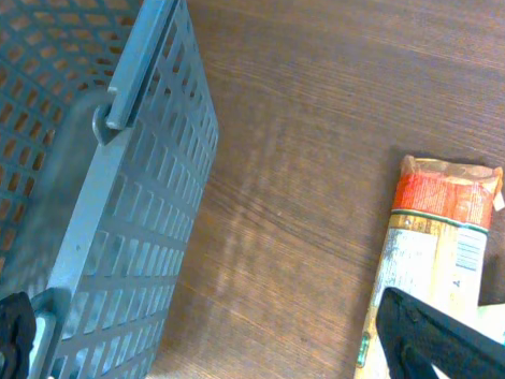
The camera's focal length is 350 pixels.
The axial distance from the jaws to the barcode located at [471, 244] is 7.9 inches.
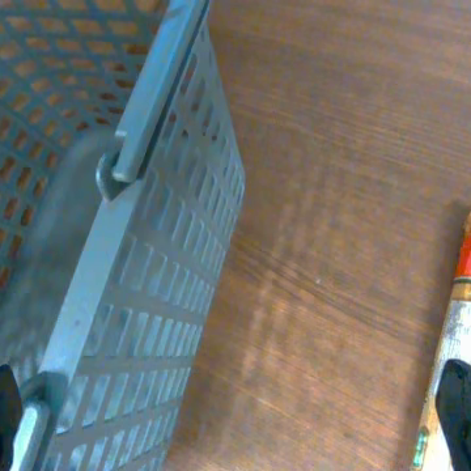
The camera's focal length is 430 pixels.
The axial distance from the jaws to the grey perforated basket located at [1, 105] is 13.1 inches.
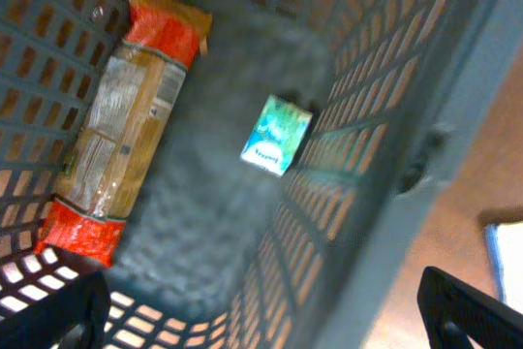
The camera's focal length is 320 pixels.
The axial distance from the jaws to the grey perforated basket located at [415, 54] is 3.5 inches.
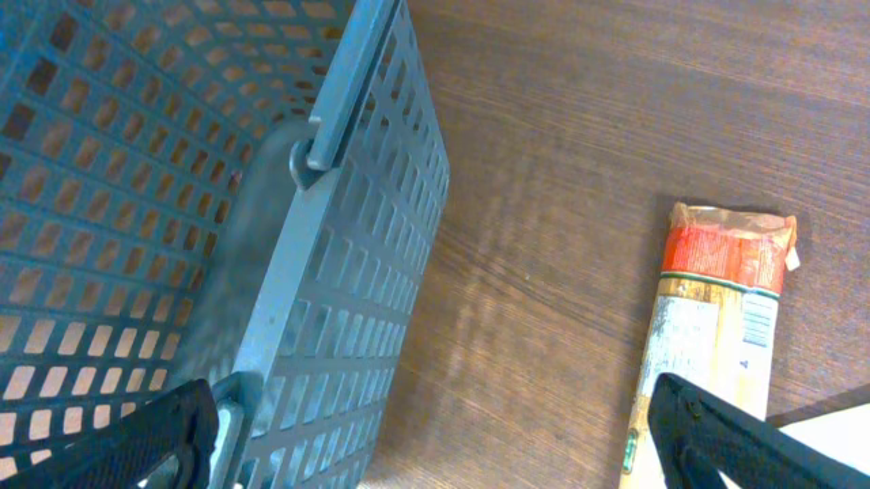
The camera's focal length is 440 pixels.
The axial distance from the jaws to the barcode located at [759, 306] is 8.1 inches.
